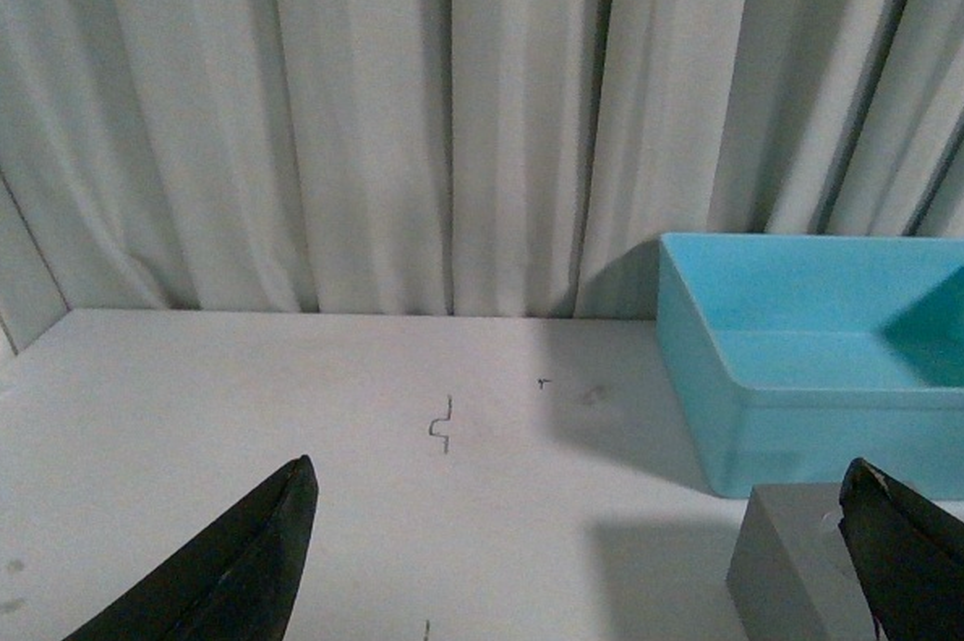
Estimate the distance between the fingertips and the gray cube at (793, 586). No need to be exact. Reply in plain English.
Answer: Straight-line range from the fingertips to the gray cube at (793, 586): 26 centimetres.
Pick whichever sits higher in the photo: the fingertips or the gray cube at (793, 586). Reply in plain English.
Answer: In the photo, the fingertips appear higher than the gray cube at (793, 586).
